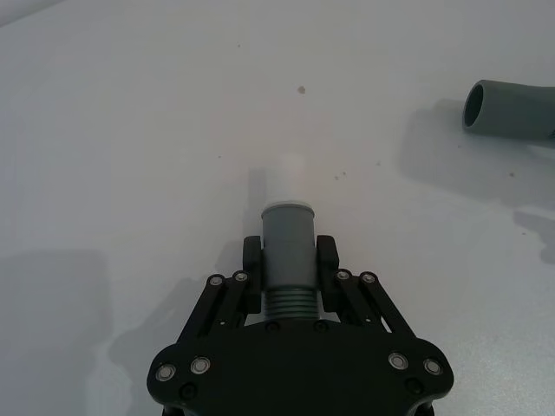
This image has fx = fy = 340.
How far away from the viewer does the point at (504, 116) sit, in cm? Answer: approx. 18.6 cm
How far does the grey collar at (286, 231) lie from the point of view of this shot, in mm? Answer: approx. 160 mm
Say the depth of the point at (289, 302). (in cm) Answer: approx. 14.8 cm
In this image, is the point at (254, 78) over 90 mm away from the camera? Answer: yes
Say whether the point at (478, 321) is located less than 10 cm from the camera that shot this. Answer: no
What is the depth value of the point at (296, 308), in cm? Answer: approx. 14.7 cm
